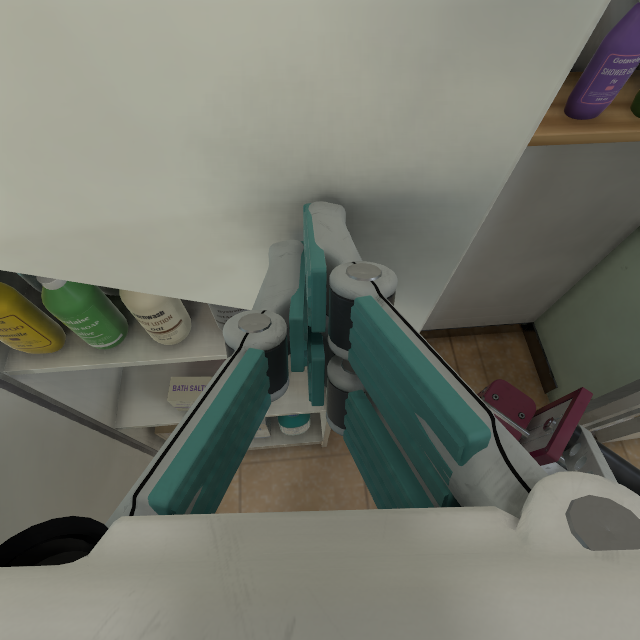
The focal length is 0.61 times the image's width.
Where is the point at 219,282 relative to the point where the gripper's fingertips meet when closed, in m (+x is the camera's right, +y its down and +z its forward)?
(-0.043, -0.007, 0.059)

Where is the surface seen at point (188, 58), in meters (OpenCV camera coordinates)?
(-0.031, -0.063, 0.096)

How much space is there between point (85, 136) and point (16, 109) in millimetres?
19

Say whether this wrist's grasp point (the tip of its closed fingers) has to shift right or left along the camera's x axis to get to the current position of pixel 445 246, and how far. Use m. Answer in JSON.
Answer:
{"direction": "right", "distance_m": 0.048}

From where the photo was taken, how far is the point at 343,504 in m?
1.248

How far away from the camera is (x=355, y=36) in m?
0.086

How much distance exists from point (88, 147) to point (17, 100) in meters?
0.020

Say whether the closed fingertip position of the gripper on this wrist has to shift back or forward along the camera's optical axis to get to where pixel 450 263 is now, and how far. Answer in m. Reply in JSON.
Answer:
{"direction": "forward", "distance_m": 0.018}

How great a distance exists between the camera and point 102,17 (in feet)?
0.300

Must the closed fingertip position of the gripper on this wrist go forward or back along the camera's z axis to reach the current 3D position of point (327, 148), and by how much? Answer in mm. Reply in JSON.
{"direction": "back", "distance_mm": 17}

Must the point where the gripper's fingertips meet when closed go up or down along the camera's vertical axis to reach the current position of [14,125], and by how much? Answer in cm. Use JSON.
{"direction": "up", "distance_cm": 4.9}

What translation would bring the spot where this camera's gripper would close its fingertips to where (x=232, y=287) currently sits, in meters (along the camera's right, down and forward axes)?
(-0.037, -0.004, 0.061)

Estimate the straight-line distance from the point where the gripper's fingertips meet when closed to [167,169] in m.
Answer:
0.058

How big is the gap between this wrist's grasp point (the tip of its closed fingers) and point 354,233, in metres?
0.028

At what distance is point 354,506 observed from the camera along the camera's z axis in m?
1.247

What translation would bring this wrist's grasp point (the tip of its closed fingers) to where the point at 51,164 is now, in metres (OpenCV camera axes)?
(-0.087, -0.042, 0.007)

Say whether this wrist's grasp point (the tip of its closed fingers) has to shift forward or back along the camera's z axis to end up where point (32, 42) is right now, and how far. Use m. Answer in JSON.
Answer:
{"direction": "back", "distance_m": 0.031}

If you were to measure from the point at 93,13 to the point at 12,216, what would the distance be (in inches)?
4.45

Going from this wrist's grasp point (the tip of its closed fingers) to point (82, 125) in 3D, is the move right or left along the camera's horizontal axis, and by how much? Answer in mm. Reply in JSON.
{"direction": "left", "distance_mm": 66}

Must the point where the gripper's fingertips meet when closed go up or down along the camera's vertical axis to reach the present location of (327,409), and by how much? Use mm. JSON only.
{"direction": "down", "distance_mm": 35}
